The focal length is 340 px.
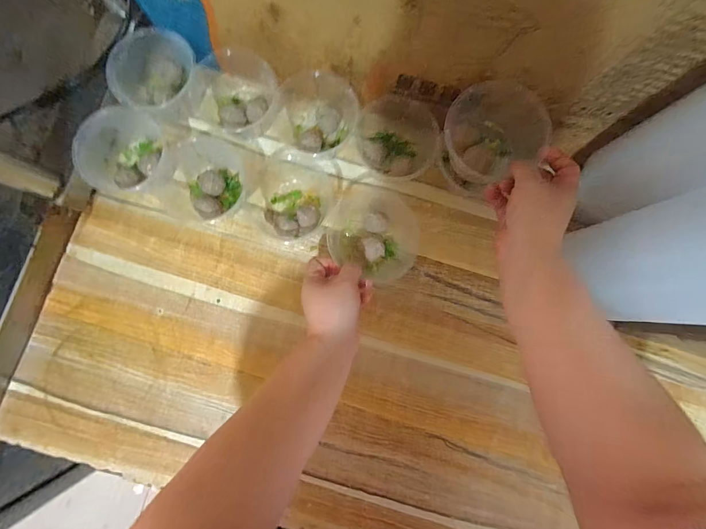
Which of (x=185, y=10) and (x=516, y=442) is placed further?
(x=516, y=442)

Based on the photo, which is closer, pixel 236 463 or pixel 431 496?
pixel 236 463

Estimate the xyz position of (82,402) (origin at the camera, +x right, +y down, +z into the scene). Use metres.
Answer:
(-0.343, 0.175, 0.436)

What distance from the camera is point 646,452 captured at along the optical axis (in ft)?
0.79

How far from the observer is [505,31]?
1.067 feet

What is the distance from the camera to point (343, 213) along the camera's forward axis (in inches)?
18.49

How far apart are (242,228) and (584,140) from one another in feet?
1.51

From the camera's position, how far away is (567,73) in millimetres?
354

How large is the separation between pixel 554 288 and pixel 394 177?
25.1 centimetres

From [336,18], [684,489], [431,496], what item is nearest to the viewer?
[684,489]

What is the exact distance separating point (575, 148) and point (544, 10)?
20.8cm

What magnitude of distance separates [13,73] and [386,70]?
0.47 metres

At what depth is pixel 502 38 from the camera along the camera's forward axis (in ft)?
1.09

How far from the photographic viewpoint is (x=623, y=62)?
323 mm

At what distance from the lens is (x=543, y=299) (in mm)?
290

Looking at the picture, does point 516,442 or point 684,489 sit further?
point 516,442

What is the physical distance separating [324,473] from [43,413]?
35.9 cm

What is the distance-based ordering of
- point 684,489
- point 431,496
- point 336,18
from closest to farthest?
point 684,489 → point 336,18 → point 431,496

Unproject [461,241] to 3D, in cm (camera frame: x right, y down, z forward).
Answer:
(15.0, -3.2, 47.5)

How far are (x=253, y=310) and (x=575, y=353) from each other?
1.188 feet

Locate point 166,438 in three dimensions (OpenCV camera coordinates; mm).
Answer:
(-239, 222, 441)

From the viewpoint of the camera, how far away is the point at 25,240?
41.4 cm

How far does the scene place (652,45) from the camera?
0.30m
